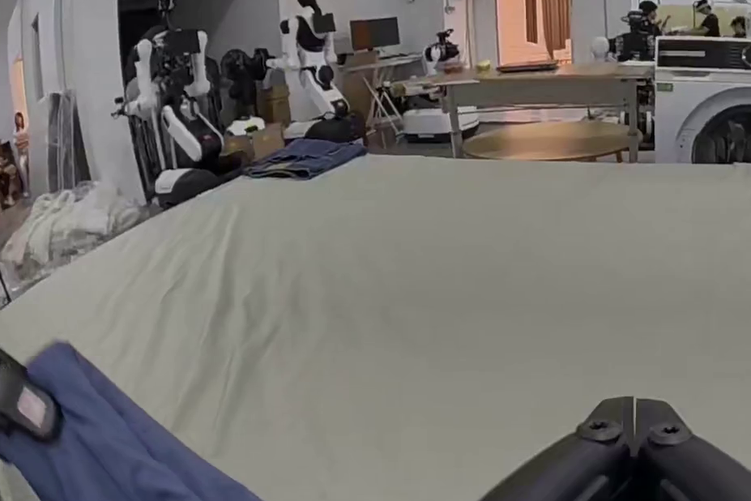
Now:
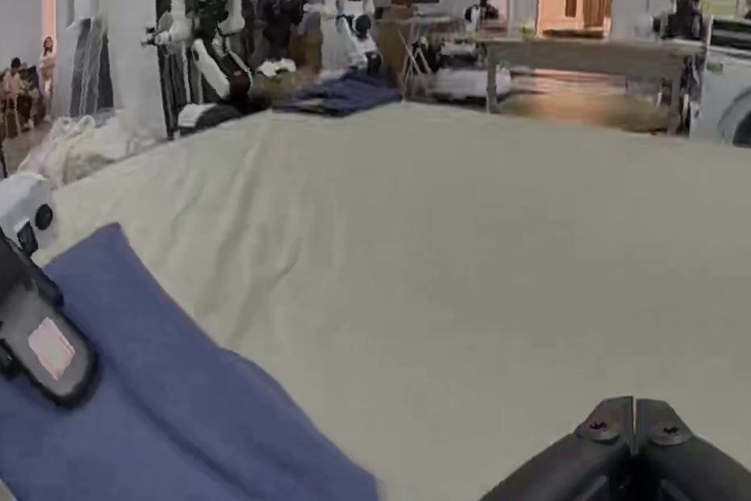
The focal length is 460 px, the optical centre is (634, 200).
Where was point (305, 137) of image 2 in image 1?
[278, 202]
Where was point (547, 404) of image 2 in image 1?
[499, 436]
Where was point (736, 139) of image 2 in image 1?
[696, 151]
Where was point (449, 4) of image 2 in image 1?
[409, 44]
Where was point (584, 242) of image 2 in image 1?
[535, 283]
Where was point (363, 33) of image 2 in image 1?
[327, 83]
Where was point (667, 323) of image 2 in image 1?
[607, 353]
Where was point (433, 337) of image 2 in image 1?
[401, 385]
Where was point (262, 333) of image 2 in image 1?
[254, 403]
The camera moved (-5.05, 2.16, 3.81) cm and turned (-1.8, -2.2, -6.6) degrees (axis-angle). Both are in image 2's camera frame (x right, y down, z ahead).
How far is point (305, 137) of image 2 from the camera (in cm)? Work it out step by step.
In image 1: (278, 202)
Lens distortion: too large to triangulate
Depth by eye ~ 74.2 cm
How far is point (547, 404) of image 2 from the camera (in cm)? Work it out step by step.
In image 1: (499, 436)
Lens distortion: too large to triangulate
Depth by eye ~ 27.3 cm
